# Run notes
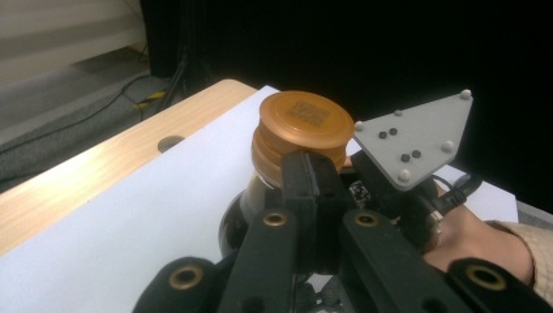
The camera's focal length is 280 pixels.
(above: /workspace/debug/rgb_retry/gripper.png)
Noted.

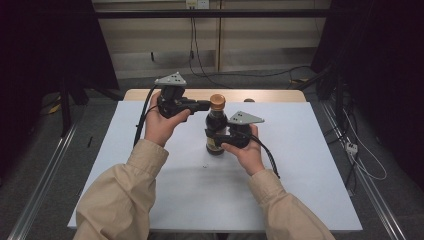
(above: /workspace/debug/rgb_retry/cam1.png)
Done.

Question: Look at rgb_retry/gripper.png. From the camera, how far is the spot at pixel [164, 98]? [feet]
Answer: 4.7

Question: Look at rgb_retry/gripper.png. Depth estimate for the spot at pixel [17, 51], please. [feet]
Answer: 3.7

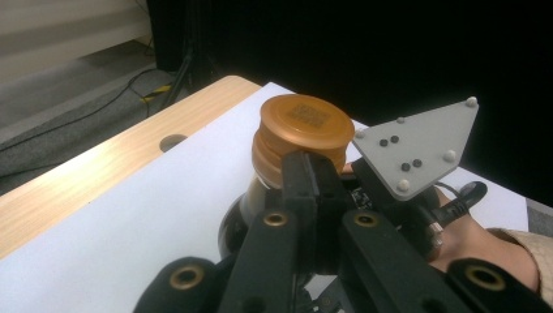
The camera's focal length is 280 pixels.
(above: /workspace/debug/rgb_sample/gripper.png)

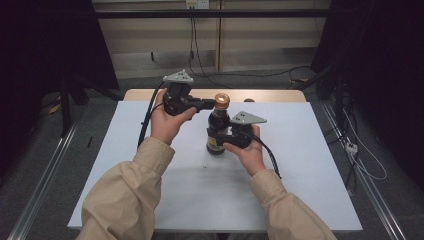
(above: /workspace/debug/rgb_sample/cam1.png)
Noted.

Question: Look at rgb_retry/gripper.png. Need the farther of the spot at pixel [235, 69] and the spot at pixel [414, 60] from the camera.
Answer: spot at pixel [235, 69]

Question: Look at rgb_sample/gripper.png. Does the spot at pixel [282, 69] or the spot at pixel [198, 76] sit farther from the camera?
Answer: spot at pixel [198, 76]

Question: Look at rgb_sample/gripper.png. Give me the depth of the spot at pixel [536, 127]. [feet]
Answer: 3.0

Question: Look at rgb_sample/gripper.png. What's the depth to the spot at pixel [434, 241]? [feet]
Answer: 0.5

